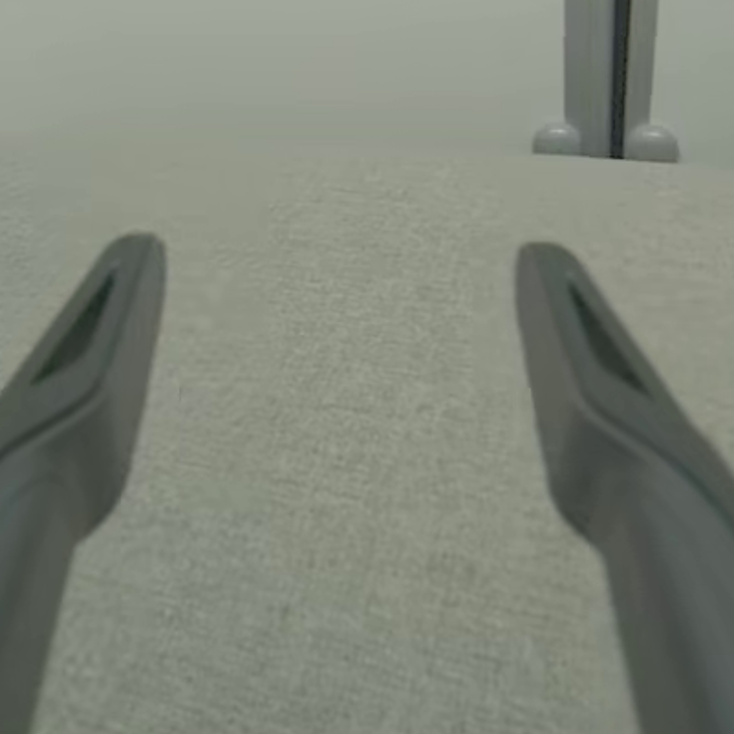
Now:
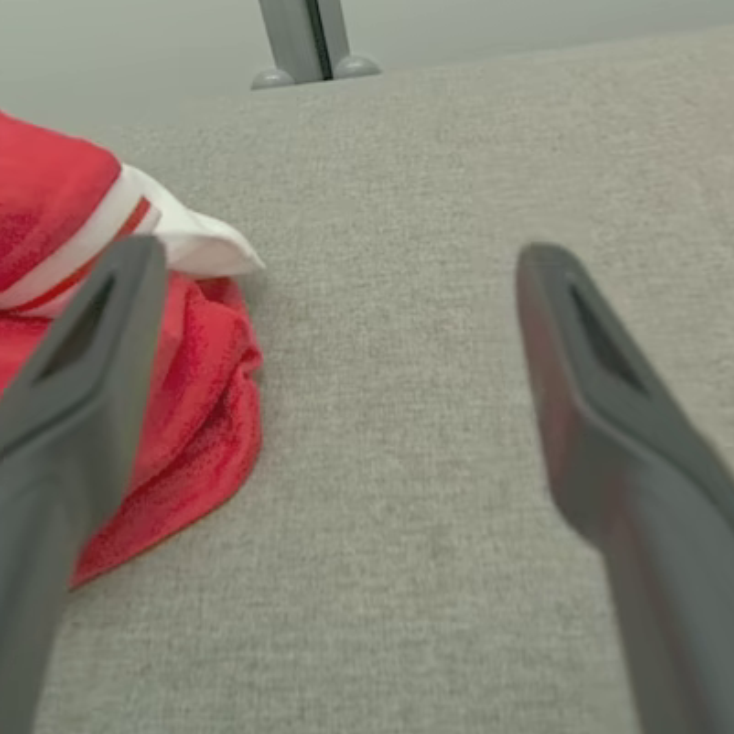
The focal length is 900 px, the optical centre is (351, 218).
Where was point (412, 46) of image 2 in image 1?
[721, 125]
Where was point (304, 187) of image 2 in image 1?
[690, 300]
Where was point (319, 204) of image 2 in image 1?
[714, 327]
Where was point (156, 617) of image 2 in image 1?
out of view
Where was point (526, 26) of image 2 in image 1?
out of view
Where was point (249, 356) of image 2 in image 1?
hidden
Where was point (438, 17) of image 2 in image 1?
out of view
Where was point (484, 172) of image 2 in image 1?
out of view
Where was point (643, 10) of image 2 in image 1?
out of view
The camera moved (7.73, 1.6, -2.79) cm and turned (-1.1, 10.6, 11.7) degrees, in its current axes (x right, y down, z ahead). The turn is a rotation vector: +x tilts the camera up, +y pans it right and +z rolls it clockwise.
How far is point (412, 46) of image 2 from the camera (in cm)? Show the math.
Same point in image 1: (721, 125)
Lens distortion: small
Without the rotation = (721, 125) rotated by (1.1, -10.6, -11.7) degrees = (514, 60)
Disparity in x = 514 - 412 = 102 px
Pixels from centre = 514 - 351 = 163 px
Depth = (focal length * move right - pixels from centre * move ahead) / disparity = (900 * 7.73 - 163 * (-2.79)) / 102 = (6957 - (-454.77)) / 102 = 7411.77 / 102 = 72.7 cm
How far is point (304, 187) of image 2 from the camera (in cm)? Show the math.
Same point in image 1: (690, 300)
Lens distortion: small
Without the rotation = (690, 300) rotated by (1.1, -10.6, -11.7) degrees = (518, 229)
Disparity in x = 518 - 304 = 214 px
Pixels from centre = 518 - 351 = 167 px
Depth = (focal length * move right - pixels from centre * move ahead) / disparity = (900 * 7.73 - 167 * (-2.79)) / 214 = (6957 - (-465.93)) / 214 = 7422.93 / 214 = 34.7 cm
